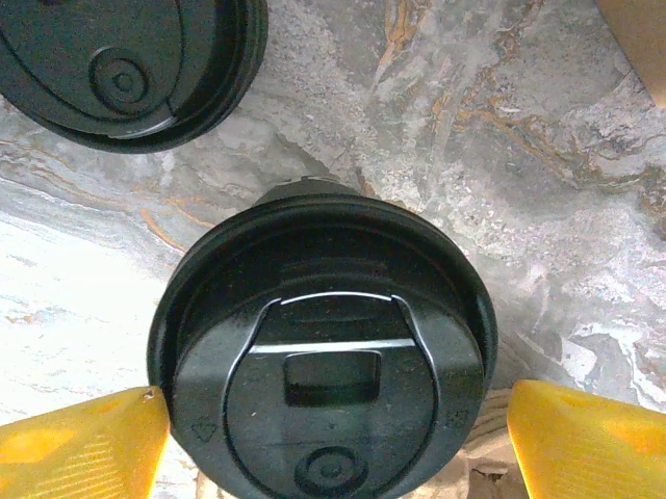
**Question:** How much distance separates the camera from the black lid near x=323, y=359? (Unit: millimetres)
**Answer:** Estimated at 82 mm.

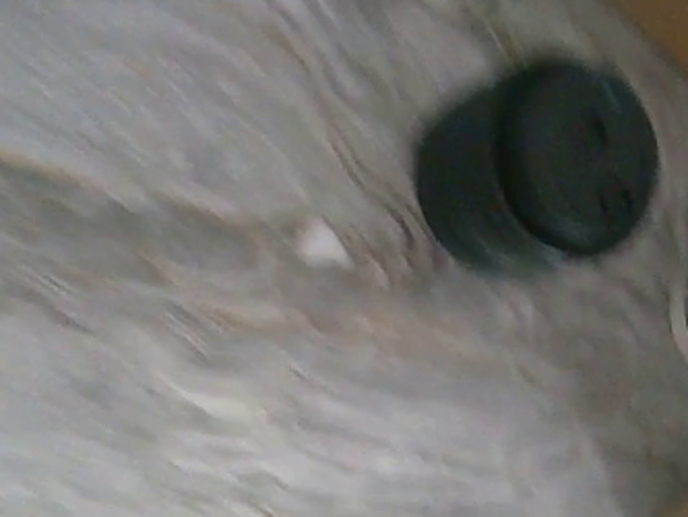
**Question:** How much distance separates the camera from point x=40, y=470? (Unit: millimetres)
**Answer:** Estimated at 277 mm.

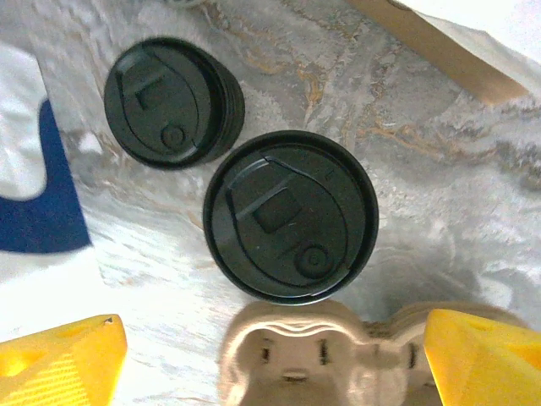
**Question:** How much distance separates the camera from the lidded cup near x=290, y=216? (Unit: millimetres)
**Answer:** Estimated at 151 mm.

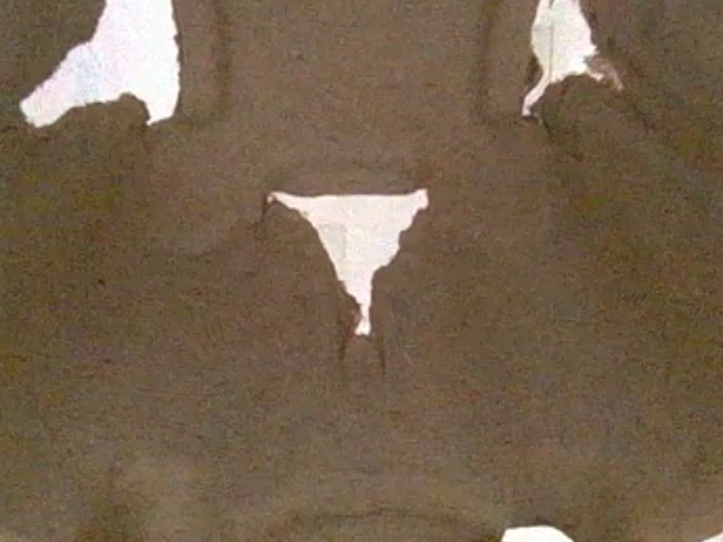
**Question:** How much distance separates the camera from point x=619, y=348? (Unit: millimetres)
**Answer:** Estimated at 101 mm.

